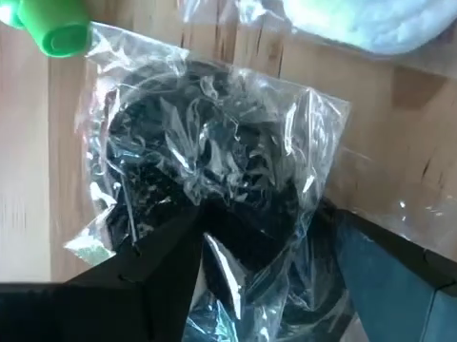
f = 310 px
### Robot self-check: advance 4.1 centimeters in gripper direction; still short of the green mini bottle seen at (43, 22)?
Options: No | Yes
No

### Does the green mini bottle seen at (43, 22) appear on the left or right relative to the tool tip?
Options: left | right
left

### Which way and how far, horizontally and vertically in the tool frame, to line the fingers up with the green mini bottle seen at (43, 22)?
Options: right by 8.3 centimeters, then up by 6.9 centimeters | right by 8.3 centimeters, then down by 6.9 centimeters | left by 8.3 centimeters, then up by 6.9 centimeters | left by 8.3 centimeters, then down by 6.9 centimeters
left by 8.3 centimeters, then up by 6.9 centimeters

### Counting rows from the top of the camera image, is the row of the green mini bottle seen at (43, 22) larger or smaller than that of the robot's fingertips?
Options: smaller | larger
smaller

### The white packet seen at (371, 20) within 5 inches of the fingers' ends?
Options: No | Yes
Yes

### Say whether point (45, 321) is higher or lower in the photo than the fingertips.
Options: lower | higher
lower

